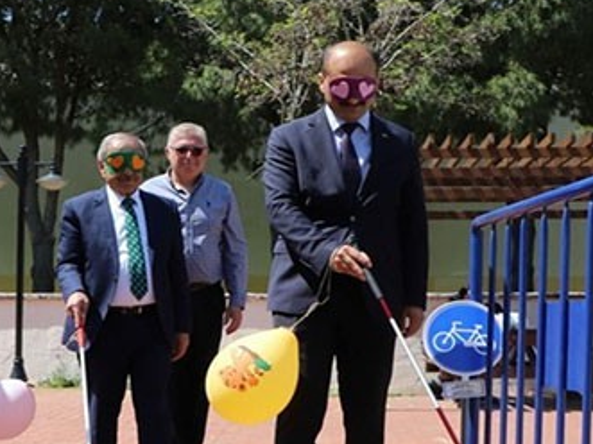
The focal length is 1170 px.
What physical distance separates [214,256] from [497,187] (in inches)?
300

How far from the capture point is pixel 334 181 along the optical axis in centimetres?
449

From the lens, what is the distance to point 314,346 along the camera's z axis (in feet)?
14.7

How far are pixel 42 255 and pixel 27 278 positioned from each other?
4.03m

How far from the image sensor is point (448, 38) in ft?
64.3

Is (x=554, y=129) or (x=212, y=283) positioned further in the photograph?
(x=554, y=129)

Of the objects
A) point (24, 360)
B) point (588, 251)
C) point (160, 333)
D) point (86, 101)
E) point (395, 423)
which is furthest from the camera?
point (86, 101)

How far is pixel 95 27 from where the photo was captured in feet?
83.5

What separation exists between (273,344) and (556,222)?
235cm

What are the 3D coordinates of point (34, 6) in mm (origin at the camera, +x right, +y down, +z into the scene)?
(-5752, -4739, 26042)

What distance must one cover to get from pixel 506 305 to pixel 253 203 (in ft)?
86.9

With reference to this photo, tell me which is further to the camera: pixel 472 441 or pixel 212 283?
pixel 212 283

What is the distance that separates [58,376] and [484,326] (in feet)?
40.6

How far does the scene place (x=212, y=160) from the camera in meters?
28.0

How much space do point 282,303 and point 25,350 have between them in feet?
42.1

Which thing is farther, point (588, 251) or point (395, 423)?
point (395, 423)

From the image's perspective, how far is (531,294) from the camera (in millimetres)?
6016

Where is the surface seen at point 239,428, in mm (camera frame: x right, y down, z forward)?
(-505, 1822, 10245)

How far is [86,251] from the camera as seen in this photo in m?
5.80

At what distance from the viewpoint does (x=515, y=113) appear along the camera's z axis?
23.0 metres

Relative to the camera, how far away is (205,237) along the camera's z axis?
6.42 m

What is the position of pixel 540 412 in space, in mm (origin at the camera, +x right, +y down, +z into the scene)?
(1008, 789, 4807)

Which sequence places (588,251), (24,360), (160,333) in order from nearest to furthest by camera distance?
(588,251)
(160,333)
(24,360)
